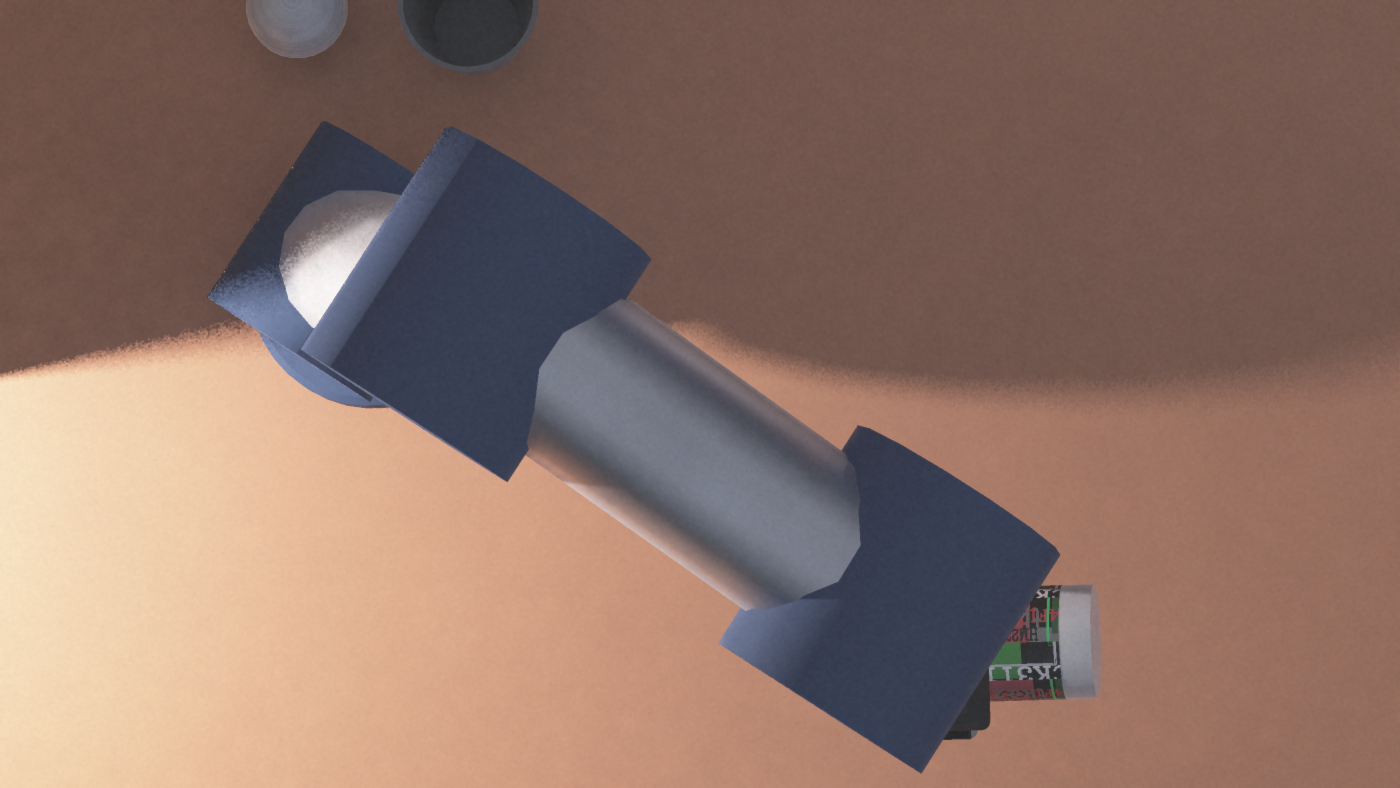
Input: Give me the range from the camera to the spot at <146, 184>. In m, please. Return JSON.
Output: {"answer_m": 2.1}
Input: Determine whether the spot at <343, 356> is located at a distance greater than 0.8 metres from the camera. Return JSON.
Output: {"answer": true}
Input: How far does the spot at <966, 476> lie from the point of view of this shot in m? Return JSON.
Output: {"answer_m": 2.1}
